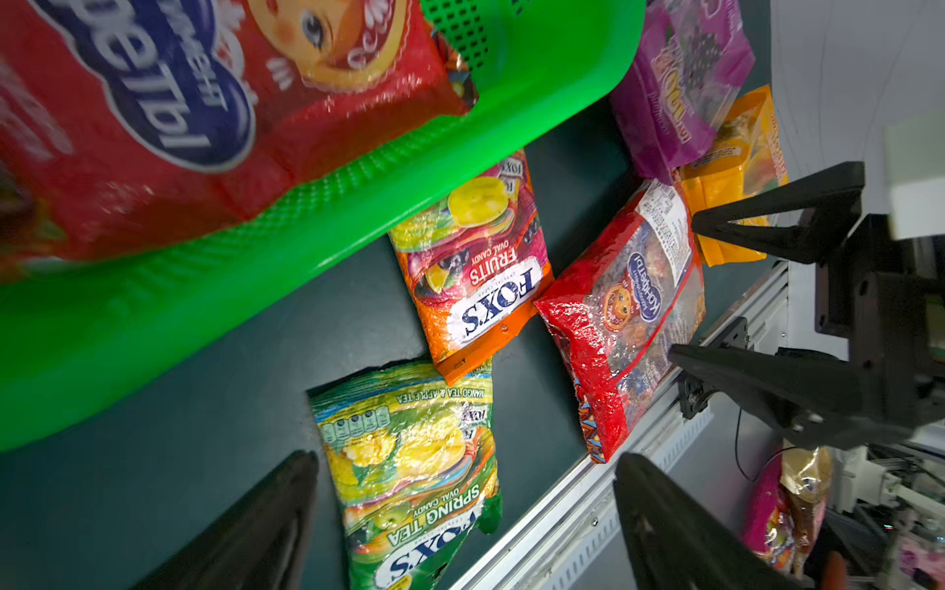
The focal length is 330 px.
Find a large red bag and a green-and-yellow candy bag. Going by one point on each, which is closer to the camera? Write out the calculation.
Large red bag: pixel (175, 109), depth: about 12.4 cm
Green-and-yellow candy bag: pixel (405, 428), depth: about 22.2 cm
Compare the depths: 12.4 < 22.2
Closer: large red bag
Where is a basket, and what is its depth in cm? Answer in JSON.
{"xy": [96, 328], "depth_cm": 9.8}
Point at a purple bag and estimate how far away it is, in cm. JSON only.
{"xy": [674, 95], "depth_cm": 28.9}
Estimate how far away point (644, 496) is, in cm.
8.1
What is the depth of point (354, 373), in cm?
22.8
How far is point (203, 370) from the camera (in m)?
0.184
